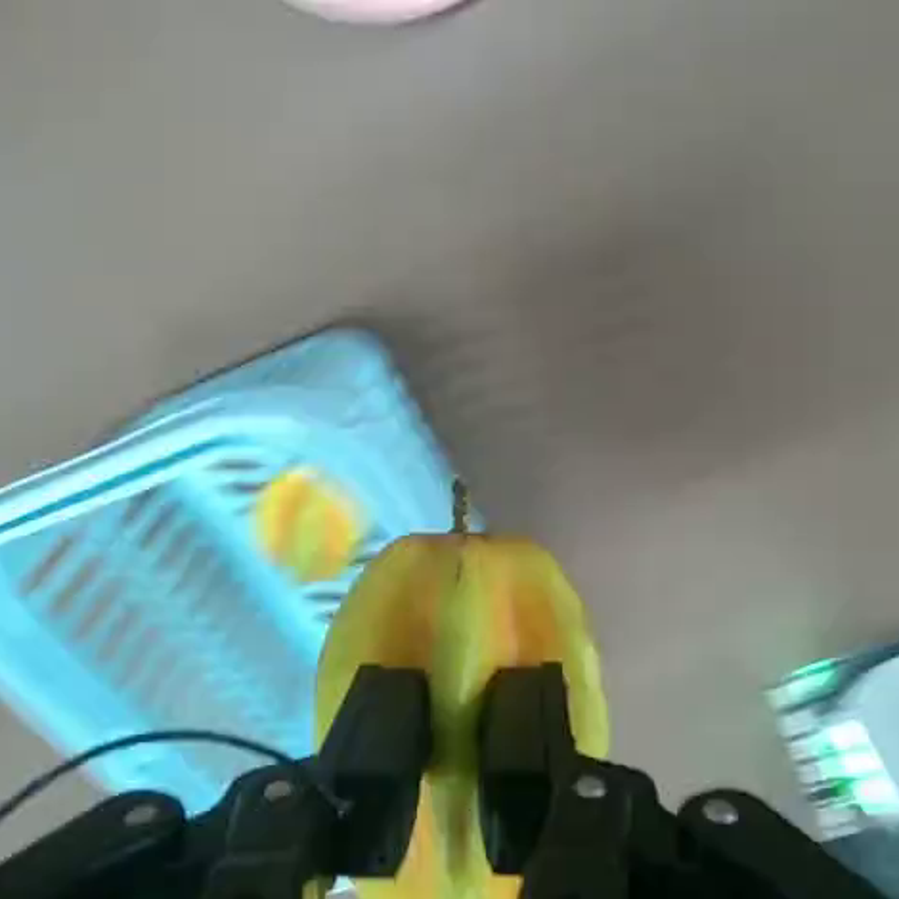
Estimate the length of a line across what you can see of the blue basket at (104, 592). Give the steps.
Actual size ≈ 27.7 cm
Opposite edges: (7, 700), (444, 463)
Size in pixels = sqrt((444 - 7)^2 + (700 - 463)^2) = 497 px
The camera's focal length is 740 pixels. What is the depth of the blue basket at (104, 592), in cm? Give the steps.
Depth = focal length * actual size / size in pixels = 740 * 27.7 / 497 = 41.2 cm
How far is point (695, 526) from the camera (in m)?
0.544
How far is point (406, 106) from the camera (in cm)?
39.1
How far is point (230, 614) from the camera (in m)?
0.523
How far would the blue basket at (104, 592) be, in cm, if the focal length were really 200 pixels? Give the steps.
Depth = focal length * actual size / size in pixels = 200 * 27.7 / 497 = 11.1 cm
